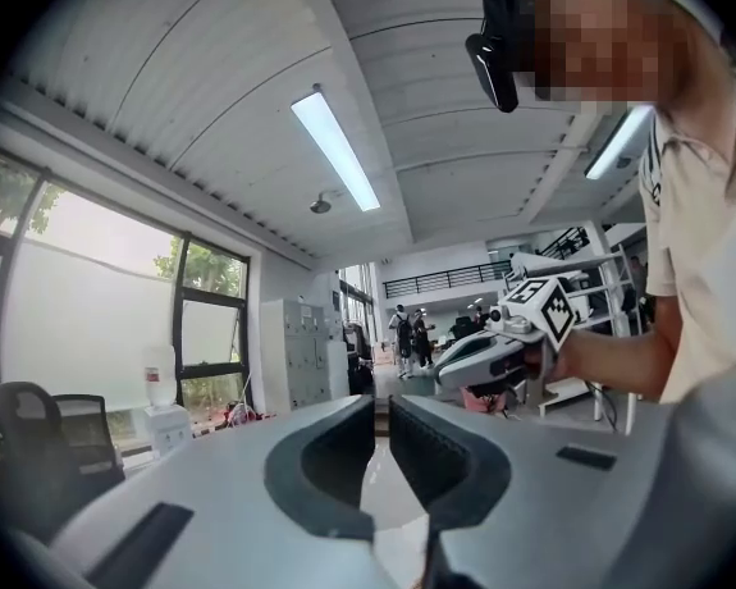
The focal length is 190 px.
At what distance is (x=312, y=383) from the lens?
239.4 cm

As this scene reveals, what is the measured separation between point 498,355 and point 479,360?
0.02 m

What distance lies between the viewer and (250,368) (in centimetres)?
224.2

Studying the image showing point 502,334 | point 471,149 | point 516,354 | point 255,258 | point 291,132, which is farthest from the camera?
point 255,258

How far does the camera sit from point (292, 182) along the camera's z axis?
5.911 ft

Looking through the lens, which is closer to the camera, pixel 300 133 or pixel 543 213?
pixel 300 133

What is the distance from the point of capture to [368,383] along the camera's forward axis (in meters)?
3.83

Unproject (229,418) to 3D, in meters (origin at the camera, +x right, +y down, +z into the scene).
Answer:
(-1.591, 1.391, 1.703)

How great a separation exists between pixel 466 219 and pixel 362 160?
1.94m

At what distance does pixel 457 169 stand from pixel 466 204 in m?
0.72

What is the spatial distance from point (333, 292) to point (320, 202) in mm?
2834

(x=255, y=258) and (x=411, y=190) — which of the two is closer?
(x=411, y=190)

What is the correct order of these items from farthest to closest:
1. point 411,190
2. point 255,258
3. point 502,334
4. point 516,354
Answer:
point 255,258 > point 411,190 > point 502,334 > point 516,354

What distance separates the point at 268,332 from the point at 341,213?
5.848 ft

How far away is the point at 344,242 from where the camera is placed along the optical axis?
10.552 feet

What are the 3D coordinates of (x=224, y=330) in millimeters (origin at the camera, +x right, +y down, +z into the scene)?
(-1851, 460, 2153)

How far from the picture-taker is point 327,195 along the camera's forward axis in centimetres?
206.7

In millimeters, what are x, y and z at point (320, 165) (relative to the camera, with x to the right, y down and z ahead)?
(-467, -1243, 1646)

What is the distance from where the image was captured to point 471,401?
196.2 cm

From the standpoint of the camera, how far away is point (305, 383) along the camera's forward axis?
226.1 cm

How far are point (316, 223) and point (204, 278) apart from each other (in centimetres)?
163.0

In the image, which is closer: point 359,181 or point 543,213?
point 359,181

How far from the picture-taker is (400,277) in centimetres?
549.6
